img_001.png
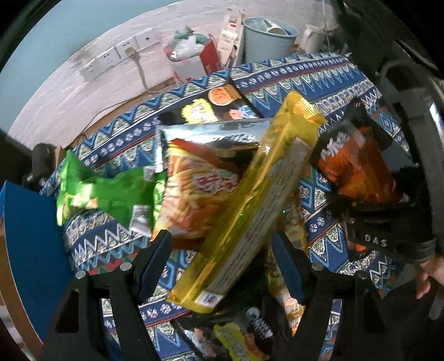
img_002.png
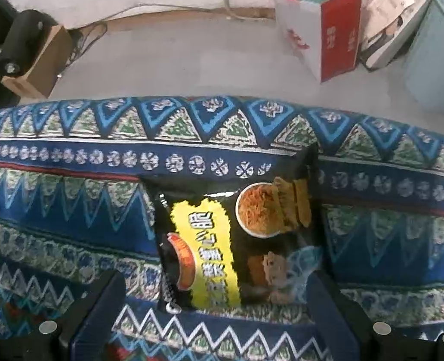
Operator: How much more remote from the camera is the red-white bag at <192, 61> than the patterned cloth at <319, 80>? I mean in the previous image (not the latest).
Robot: 21.1 centimeters.
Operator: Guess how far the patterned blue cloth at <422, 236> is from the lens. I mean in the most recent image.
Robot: 12.3 centimeters.
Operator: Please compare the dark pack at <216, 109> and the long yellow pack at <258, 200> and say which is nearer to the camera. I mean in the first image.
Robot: The long yellow pack.
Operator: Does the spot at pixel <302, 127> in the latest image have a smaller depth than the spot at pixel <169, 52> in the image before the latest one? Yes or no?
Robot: Yes.
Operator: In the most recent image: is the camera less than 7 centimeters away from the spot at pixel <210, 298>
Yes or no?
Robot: No.
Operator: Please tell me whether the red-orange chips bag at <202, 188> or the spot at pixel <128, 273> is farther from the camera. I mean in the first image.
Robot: The red-orange chips bag at <202, 188>.
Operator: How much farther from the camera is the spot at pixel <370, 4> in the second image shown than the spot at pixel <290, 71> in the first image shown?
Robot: 22.6 centimeters.
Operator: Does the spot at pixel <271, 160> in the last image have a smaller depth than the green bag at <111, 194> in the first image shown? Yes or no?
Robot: No.
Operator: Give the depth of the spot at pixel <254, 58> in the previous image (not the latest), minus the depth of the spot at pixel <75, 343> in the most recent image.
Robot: 47.2 centimeters.
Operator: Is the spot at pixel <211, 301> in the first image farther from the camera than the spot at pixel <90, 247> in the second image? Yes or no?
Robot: No.
